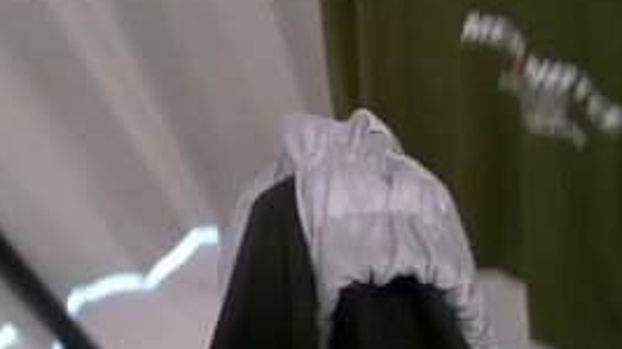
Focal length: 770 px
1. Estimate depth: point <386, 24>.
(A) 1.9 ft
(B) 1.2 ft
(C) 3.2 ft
(A) 1.9 ft
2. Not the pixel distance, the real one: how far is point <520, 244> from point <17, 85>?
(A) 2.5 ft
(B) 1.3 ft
(A) 2.5 ft
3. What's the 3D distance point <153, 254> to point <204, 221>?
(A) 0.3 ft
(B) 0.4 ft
(B) 0.4 ft
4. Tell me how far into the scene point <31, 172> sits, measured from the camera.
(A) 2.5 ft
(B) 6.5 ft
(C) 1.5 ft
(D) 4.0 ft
(D) 4.0 ft
